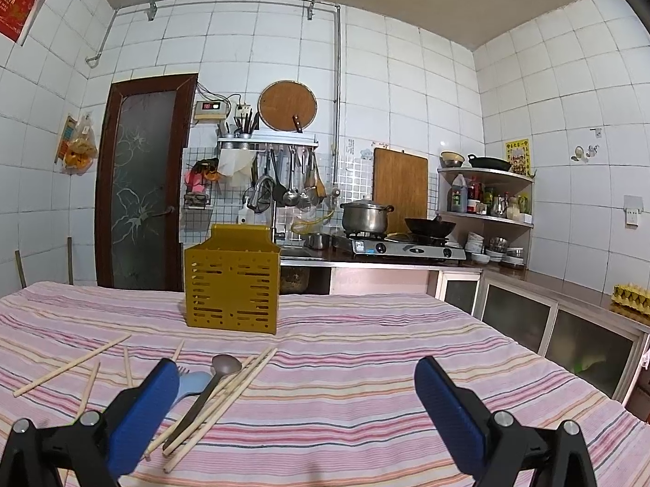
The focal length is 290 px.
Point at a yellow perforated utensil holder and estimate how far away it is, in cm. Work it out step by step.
Position in the image: (231, 273)
Edge pixels: (184, 276), (279, 280)
Apparent size = √((279 - 184)² + (280 - 276)²) = 95 px
Real size ≈ 15.2 cm
Depth = focal length · real size / apparent size = 290 · 15.2 / 95 = 46.4 cm
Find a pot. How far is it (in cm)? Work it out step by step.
Position in the image: (362, 216)
Edge pixels: (343, 215), (387, 217)
Apparent size = √((387 - 343)² + (217 - 215)²) = 44 px
Real size ≈ 23.2 cm
Depth = focal length · real size / apparent size = 290 · 23.2 / 44 = 152.9 cm
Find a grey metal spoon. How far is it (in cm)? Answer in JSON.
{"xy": [225, 364], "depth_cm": 31.3}
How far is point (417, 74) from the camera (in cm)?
164.9
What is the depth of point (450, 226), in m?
1.430
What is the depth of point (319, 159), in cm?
167.3
